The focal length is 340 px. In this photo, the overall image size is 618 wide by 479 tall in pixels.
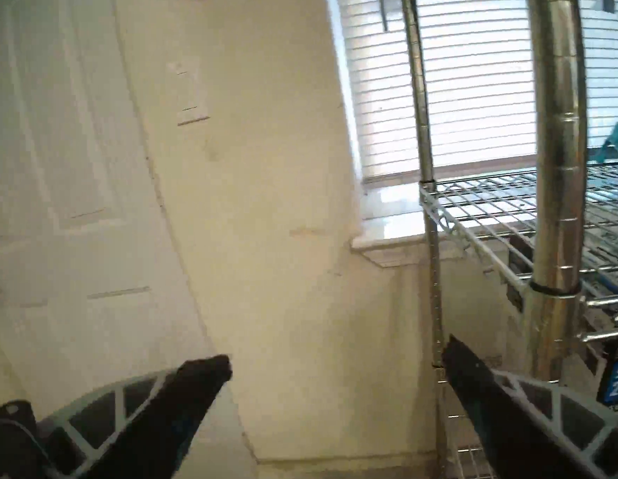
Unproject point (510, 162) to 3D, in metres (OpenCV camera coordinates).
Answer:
(0.430, -0.173, 0.695)

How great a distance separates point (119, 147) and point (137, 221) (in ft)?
0.546

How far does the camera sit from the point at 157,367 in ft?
3.006

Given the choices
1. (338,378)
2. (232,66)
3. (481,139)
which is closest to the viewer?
(232,66)

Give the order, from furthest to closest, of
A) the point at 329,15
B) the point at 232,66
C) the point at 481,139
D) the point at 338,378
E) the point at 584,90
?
1. the point at 338,378
2. the point at 481,139
3. the point at 232,66
4. the point at 329,15
5. the point at 584,90

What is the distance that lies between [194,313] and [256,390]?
256 millimetres

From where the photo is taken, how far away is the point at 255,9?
1.963 feet

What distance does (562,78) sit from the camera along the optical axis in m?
0.135

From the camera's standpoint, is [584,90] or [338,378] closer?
[584,90]

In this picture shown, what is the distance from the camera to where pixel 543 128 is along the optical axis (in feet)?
0.486

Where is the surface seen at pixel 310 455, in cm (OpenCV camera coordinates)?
(-0.1, 61.2, 89.4)

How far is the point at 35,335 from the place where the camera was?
959mm

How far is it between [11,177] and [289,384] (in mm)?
900

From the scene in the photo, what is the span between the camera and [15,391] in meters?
1.045

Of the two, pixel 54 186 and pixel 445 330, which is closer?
pixel 445 330

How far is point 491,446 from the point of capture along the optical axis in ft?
0.250

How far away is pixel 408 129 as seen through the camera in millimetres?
694

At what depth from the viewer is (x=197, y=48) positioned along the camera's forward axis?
2.069 ft

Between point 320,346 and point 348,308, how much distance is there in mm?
125

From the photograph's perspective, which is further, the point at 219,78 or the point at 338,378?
the point at 338,378

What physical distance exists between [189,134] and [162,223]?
220 mm

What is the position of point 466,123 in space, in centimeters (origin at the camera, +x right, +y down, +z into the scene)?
(32.4, -24.6, 68.7)

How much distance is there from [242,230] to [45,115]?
0.556 meters
